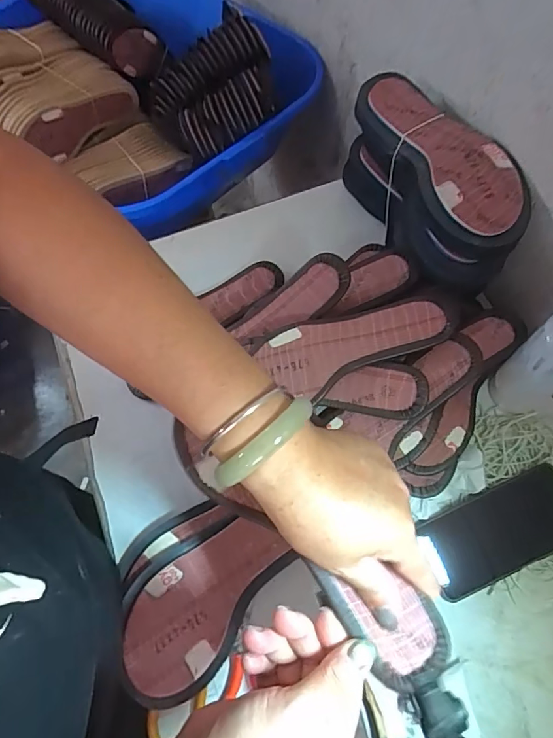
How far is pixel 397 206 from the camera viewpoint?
571 millimetres

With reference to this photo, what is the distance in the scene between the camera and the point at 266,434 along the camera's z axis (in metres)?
0.247

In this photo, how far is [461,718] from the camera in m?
0.285

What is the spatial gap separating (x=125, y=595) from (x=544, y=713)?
16.00 inches

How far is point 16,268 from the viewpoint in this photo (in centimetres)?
22.8

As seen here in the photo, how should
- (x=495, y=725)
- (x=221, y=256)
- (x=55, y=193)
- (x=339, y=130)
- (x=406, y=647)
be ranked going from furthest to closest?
1. (x=339, y=130)
2. (x=221, y=256)
3. (x=495, y=725)
4. (x=406, y=647)
5. (x=55, y=193)

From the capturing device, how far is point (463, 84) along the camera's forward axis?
0.513 metres

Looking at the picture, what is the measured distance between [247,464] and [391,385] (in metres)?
0.245

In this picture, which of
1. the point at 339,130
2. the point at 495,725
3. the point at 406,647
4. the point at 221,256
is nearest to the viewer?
the point at 406,647

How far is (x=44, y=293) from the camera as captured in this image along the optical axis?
23.4cm

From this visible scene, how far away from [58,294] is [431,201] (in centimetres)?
38.2

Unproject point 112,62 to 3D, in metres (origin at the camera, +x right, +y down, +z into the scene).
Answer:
(-0.291, -0.544, 0.827)

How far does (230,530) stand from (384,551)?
0.238 metres

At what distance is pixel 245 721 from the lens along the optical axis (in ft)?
0.800

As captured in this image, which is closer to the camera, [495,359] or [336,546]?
[336,546]

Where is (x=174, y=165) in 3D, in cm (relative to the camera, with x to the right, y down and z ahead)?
(-17.0, -33.9, 77.4)

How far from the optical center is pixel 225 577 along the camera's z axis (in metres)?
0.450

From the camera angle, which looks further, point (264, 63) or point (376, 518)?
point (264, 63)

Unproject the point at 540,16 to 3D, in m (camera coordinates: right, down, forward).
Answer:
(0.226, -0.302, 0.398)

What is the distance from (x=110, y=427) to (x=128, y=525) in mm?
112

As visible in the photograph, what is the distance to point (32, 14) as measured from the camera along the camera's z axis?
0.889 m

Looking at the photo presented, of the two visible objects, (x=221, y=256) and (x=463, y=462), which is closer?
(x=463, y=462)

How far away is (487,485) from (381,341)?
0.635 feet
